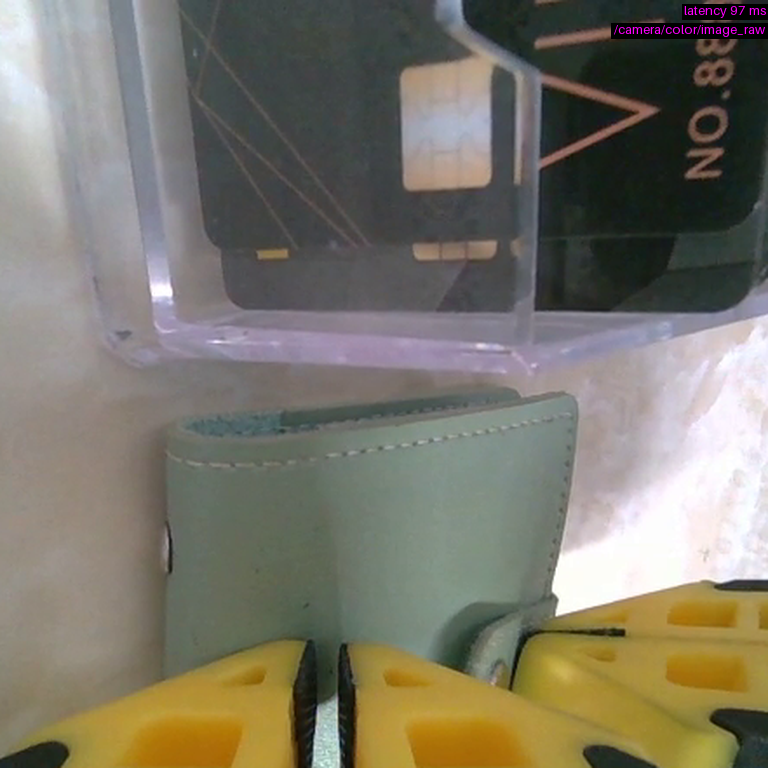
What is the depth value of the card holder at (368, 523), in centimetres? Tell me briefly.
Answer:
Close to 9 centimeters.
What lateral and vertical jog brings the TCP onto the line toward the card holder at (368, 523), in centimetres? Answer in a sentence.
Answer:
Move 1 centimeter to the right and 2 centimeters up.
